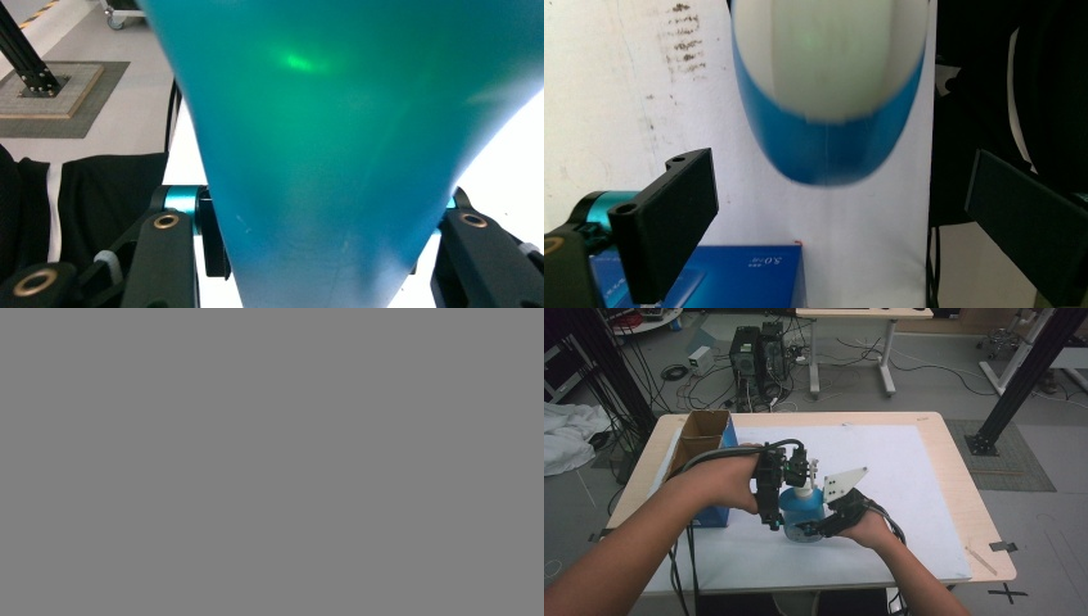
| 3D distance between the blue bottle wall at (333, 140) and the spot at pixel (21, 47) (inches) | 70 |
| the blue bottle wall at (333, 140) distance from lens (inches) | 2 |
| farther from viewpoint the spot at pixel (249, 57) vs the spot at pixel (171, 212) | spot at pixel (171, 212) |
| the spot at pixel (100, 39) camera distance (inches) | 76 |
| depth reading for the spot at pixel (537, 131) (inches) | 12 |
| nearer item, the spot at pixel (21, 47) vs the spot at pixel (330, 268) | spot at pixel (330, 268) |
